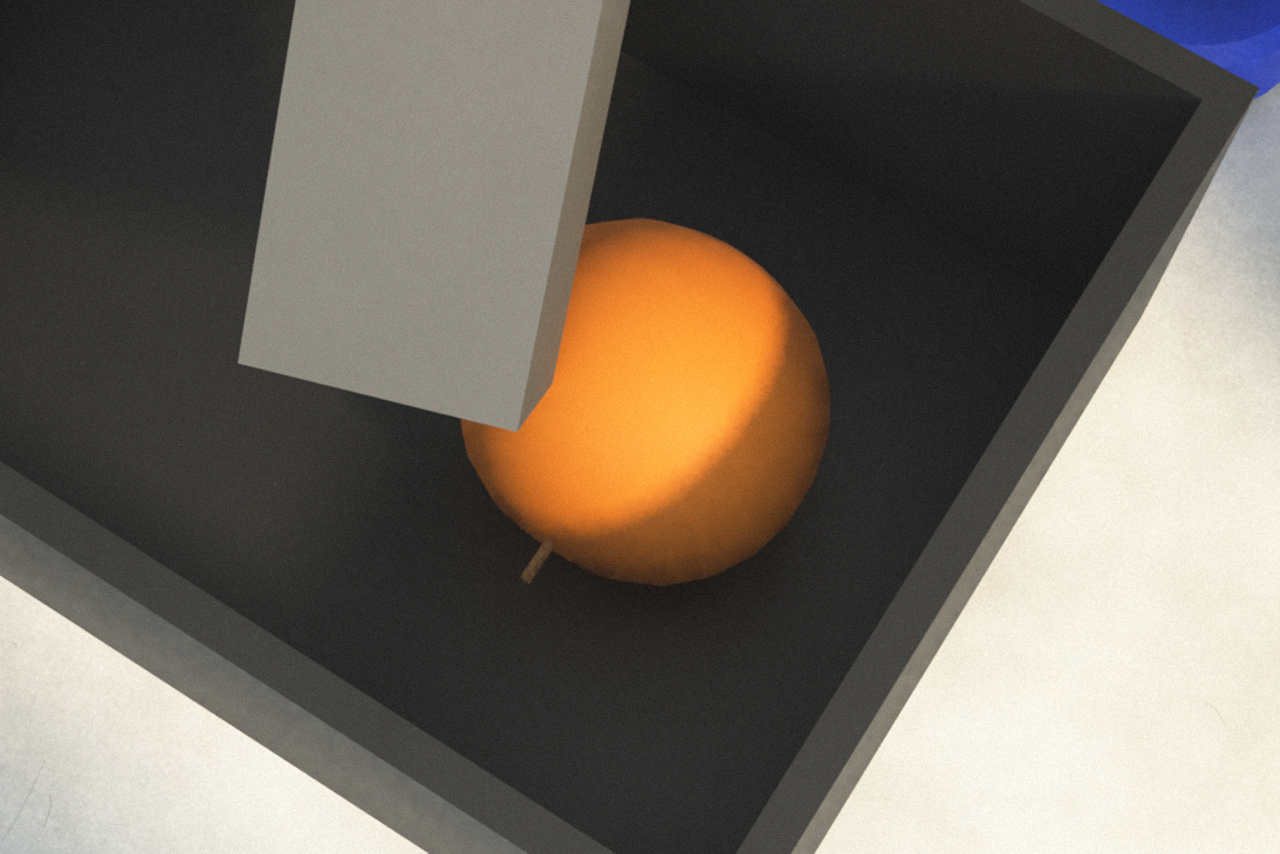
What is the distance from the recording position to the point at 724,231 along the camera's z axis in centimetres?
58.1

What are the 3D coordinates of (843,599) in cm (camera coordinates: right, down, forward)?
(4.7, 4.0, 55.1)

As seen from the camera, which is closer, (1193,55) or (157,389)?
(1193,55)

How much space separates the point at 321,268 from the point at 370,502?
0.390ft

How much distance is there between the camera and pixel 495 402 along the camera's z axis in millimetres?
453

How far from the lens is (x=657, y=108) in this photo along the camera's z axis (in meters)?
0.59

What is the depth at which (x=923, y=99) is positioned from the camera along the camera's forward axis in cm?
52.8

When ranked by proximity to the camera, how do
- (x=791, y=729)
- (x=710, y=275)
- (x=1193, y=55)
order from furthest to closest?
(x=791, y=729) > (x=710, y=275) > (x=1193, y=55)

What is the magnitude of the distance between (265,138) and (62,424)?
0.09m

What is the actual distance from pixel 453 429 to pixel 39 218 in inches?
4.60

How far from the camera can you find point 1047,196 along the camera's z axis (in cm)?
53.3

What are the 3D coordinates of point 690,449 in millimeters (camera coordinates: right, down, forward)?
(10, 5, 485)

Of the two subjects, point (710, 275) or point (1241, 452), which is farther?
point (1241, 452)

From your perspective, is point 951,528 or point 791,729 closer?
point 951,528

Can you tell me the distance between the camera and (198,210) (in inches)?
23.01

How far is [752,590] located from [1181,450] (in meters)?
0.11

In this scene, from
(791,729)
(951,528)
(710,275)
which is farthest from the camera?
(791,729)

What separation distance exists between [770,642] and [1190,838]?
104 mm

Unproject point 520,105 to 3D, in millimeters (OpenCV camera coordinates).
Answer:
(-22, -59, 436)

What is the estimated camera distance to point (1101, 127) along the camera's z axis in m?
0.49

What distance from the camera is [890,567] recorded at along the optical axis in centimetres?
55.3

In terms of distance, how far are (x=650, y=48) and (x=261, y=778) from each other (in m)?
0.20

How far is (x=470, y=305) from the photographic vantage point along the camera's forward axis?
44.8 cm
